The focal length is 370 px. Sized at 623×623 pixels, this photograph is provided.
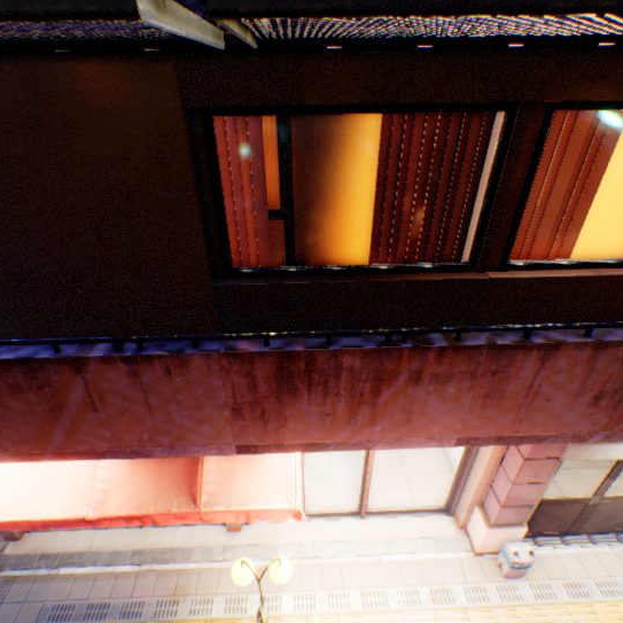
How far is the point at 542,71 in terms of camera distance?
2967 millimetres

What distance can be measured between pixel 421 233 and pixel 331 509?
18.2 ft

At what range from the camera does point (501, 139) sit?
11.0ft

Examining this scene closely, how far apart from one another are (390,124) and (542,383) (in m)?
2.63

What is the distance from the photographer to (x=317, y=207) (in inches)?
162

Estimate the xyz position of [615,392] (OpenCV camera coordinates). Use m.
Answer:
(2.53, 0.68, 3.10)

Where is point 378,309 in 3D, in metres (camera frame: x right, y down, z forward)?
(0.75, -0.03, 4.13)

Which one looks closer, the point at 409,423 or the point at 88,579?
the point at 409,423

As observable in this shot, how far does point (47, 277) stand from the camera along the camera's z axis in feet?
12.2

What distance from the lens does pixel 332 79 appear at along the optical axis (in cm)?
292

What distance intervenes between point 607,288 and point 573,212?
933mm

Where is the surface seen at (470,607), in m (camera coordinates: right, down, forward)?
(2.52, 4.67, 5.85)

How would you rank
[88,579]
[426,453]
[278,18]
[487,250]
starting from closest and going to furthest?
[278,18] < [487,250] < [88,579] < [426,453]

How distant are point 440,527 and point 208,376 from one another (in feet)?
20.5

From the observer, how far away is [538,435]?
340 centimetres

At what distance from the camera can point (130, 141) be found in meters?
3.09

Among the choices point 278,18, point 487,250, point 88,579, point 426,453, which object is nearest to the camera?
point 278,18

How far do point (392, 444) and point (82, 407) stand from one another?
2.67 m

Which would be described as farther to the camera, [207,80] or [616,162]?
[616,162]

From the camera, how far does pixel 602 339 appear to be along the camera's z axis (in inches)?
110

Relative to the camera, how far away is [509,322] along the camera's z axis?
4.32 metres

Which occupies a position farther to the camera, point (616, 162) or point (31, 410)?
point (616, 162)

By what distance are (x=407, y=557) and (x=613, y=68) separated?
717 cm
